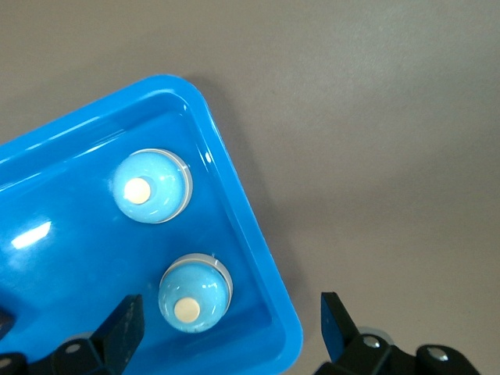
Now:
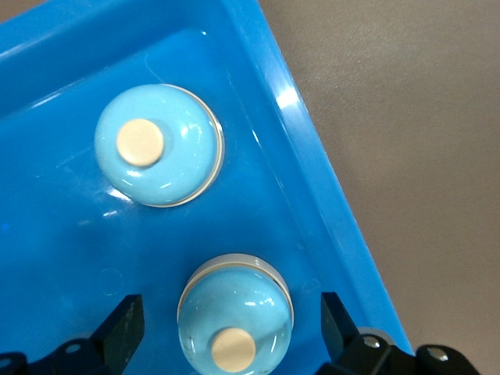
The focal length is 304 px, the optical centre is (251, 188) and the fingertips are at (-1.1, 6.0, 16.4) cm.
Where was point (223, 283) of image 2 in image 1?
[185, 271]
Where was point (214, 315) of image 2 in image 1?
[177, 290]
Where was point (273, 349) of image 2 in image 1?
[212, 311]
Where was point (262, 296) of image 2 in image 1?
[207, 279]
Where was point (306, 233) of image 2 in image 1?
[241, 241]
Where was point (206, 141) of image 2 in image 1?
[176, 185]
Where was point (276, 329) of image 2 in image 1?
[214, 298]
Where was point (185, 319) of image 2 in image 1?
[162, 292]
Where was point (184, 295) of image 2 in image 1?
[164, 278]
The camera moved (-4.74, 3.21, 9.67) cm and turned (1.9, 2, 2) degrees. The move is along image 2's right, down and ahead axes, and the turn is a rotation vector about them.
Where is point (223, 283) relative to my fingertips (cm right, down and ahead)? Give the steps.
Match in image 1: (185, 271)
Lens distortion: small
With the camera's turn undone = (185, 271) rotated by (-1.9, -2, -2) degrees = (176, 285)
Parallax in x = 176 − 223 = -47 px
Pixels from centre = 176 − 251 = -75 px
Depth = (focal length × move right − pixels from centre × move ahead) ÷ parallax = (304 × (-4.74) − (-75) × 9.67) ÷ (-47) = (-1440.96 − (-725.25)) ÷ (-47) = -715.71 ÷ (-47) = 15.2 cm
Right of the camera = (x − centre x) × depth ÷ focal length = (223 − 251) × 15.2 ÷ 304 = -1.4 cm
Down from the camera = (y − centre y) × depth ÷ focal length = (283 − 188) × 15.2 ÷ 304 = 4.8 cm
From the fingertips = (right, down, depth) − fingertips = (-1.4, 4.8, 15.2) − (-1.1, 6.0, 16.4) = (-0.3, -1.2, -1.2) cm
Would the fingertips close on that exact spot? maybe
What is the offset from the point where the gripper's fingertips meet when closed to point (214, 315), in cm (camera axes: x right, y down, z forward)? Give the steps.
Match in image 1: (177, 290)
Lens distortion: small
With the camera's turn undone = (177, 290) rotated by (-1.9, -2, -2) degrees = (169, 305)
Parallax in x = 169 − 214 = -45 px
Pixels from centre = 169 − 251 = -82 px
Depth = (focal length × move right − pixels from centre × move ahead) ÷ parallax = (304 × (-4.74) − (-82) × 9.67) ÷ (-45) = (-1440.96 − (-792.94)) ÷ (-45) = -648.02 ÷ (-45) = 14.4 cm
Right of the camera = (x − centre x) × depth ÷ focal length = (214 − 251) × 14.4 ÷ 304 = -1.8 cm
Down from the camera = (y − centre y) × depth ÷ focal length = (315 − 188) × 14.4 ÷ 304 = 6.0 cm
From the fingertips = (right, down, depth) − fingertips = (-1.8, 6.0, 14.4) − (-1.1, 6.0, 16.4) = (-0.7, 0.0, -2.0) cm
Would the fingertips close on that exact spot? yes
